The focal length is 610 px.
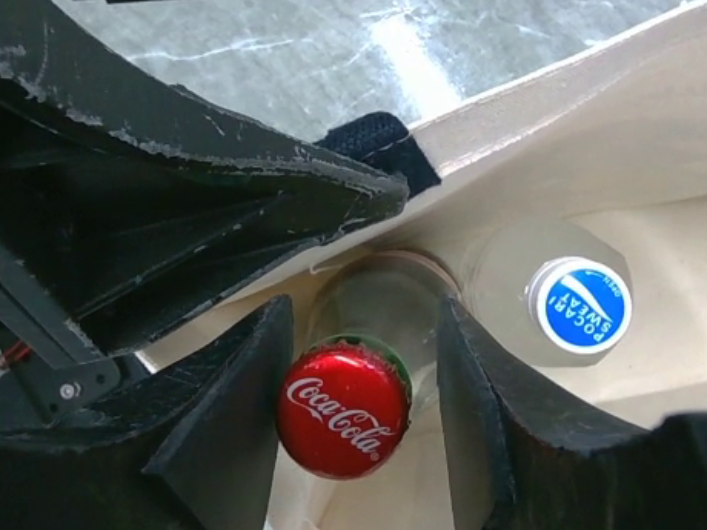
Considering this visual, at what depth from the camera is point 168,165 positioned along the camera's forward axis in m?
0.095

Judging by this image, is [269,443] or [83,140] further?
[269,443]

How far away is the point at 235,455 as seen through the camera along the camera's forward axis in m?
0.098

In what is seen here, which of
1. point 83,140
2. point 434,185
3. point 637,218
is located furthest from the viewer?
point 637,218

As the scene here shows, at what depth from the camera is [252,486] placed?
0.359ft

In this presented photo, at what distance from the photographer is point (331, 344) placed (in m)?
0.125

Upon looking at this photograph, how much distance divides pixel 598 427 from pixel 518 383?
0.79 inches

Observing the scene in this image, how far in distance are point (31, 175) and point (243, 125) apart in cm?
3.6

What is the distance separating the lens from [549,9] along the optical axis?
0.382 meters

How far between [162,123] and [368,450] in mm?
72

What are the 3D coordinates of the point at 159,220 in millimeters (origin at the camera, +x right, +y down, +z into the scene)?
(-39, -9, 123)

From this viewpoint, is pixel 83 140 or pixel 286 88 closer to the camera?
pixel 83 140

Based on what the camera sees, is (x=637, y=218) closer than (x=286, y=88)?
Yes

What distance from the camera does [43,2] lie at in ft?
0.254

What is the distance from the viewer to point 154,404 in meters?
0.083

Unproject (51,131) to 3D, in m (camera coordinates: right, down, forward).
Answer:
(-0.038, -0.017, 0.078)

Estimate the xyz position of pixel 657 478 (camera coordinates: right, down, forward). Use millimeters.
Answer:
(17, 12, 34)

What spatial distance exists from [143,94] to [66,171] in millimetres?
22

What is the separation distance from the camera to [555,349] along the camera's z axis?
7.62 inches

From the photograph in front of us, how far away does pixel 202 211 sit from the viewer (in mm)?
125

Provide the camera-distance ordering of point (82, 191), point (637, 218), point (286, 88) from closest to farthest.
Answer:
1. point (82, 191)
2. point (637, 218)
3. point (286, 88)

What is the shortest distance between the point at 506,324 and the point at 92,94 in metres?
0.170

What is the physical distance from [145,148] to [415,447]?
32.8cm
